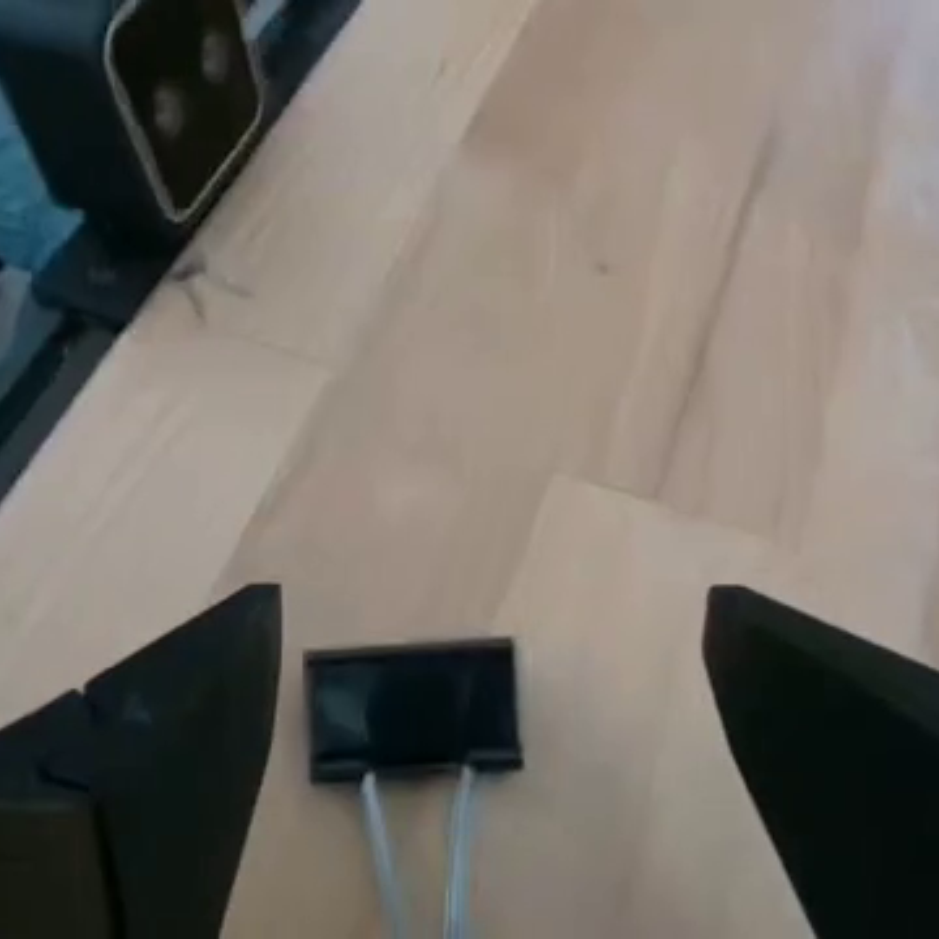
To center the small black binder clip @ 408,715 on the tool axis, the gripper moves 1.1 centimeters left and 3.0 centimeters down.
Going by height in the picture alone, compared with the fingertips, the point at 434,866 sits lower.
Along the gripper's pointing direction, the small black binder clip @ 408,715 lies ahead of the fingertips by 1.9 centimeters.
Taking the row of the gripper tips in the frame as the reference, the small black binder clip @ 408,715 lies below it.
